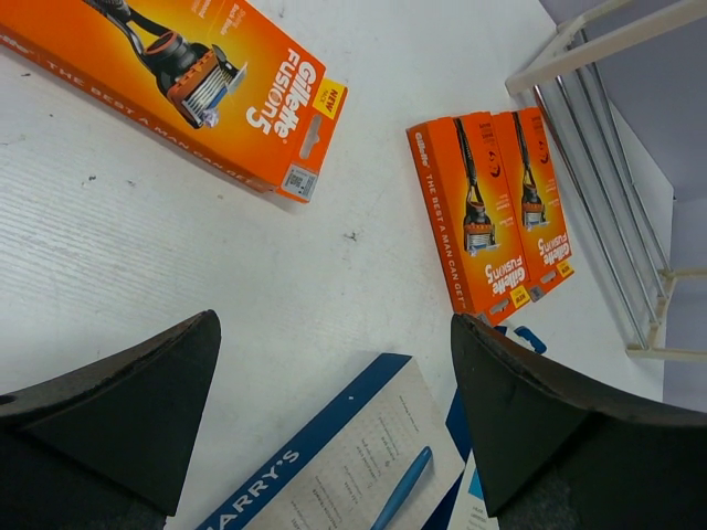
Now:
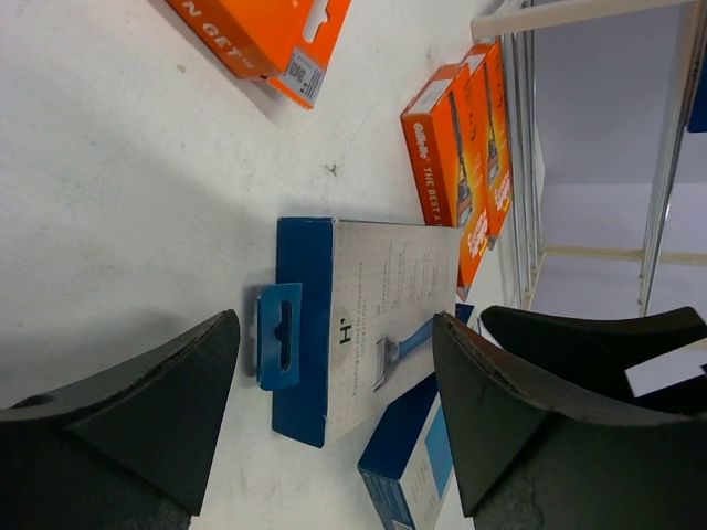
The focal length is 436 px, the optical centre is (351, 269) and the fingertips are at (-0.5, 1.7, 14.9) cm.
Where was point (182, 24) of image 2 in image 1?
[219, 172]
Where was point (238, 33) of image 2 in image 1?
[245, 172]
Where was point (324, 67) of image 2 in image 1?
[317, 173]
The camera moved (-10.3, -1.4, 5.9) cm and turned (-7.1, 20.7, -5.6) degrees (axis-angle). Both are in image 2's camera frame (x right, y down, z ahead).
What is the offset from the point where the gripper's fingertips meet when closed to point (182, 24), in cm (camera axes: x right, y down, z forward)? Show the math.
Same point in image 1: (219, 172)
Lens distortion: small
Without the rotation = (219, 172) rotated by (7.1, -20.7, 5.6) degrees = (22, 61)
Parallax in x = 22 - 182 = -160 px
Pixels from centre = 22 - 351 = -329 px
Depth = (focal length * move right - pixels from centre * move ahead) / parallax = (436 * (-10.3) - (-329) * 5.9) / (-160) = (-4490.8 - (-1941.1)) / (-160) = -2549.7 / (-160) = 15.9 cm
Right of the camera ≈ -6.2 cm
Down from the camera ≈ -9.1 cm
Offset = (right, down, depth) - fingertips = (-6.2, -9.1, 15.9) - (-0.5, 1.7, 14.9) = (-5.7, -10.8, 1.0) cm
Is that point where the fingertips would close? no
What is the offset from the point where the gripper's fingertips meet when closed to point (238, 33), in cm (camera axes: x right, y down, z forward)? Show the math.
Same point in image 1: (245, 172)
Lens distortion: small
Without the rotation = (245, 172) rotated by (7.1, -20.7, 5.6) degrees = (60, 69)
Parallax in x = 60 - 238 = -178 px
Pixels from centre = 60 - 351 = -291 px
Depth = (focal length * move right - pixels from centre * move ahead) / parallax = (436 * (-10.3) - (-291) * 5.9) / (-178) = (-4490.8 - (-1716.9)) / (-178) = -2773.9 / (-178) = 15.6 cm
Right of the camera ≈ -4.1 cm
Down from the camera ≈ -8.6 cm
Offset = (right, down, depth) - fingertips = (-4.1, -8.6, 15.6) - (-0.5, 1.7, 14.9) = (-3.6, -10.3, 0.7) cm
Is that point where the fingertips would close? no
